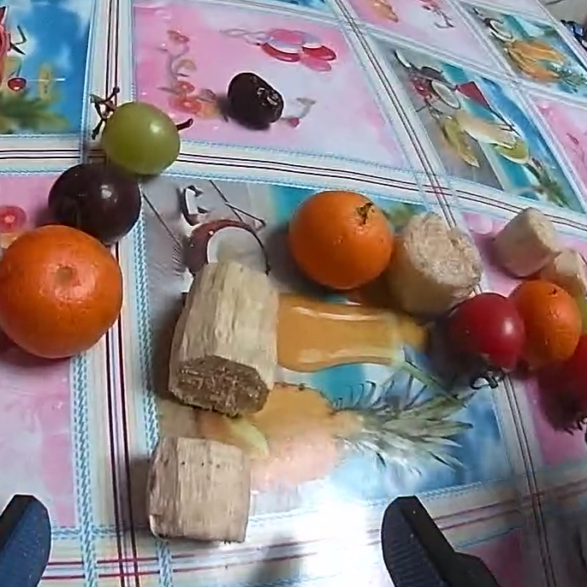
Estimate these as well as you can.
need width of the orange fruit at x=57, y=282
3.4 cm
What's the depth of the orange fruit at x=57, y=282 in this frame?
12.5 cm
